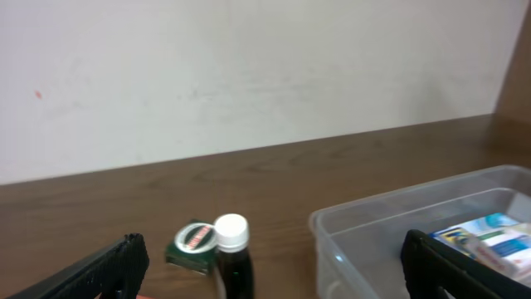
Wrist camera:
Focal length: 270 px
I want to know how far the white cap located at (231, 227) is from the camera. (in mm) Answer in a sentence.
From where the picture was taken, the white cap located at (231, 227) is about 237 millimeters away.

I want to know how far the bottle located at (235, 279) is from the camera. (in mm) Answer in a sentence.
From where the picture was taken, the bottle located at (235, 279) is about 242 millimeters away.

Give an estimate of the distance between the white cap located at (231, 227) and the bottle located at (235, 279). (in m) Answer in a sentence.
distance from the white cap located at (231, 227) to the bottle located at (235, 279) is roughly 0.049 meters

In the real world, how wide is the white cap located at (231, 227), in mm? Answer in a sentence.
The breadth of the white cap located at (231, 227) is about 27 millimeters.

